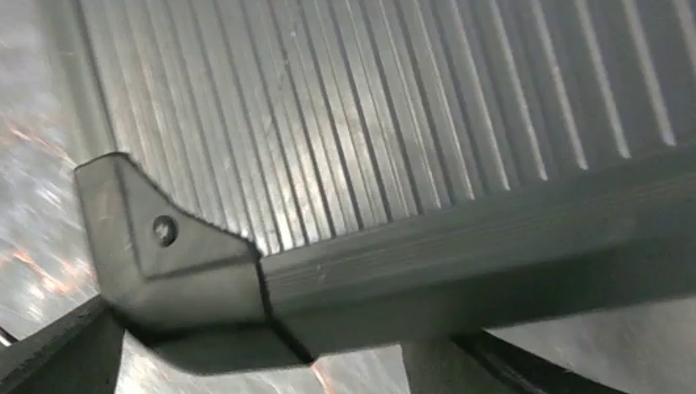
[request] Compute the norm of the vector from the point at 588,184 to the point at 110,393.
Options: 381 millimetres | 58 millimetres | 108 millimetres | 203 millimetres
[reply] 108 millimetres
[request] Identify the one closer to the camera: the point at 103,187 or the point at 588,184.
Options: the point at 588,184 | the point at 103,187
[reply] the point at 588,184
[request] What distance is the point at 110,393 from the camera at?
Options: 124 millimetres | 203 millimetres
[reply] 124 millimetres
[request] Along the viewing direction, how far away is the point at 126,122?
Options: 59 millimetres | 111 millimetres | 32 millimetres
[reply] 111 millimetres
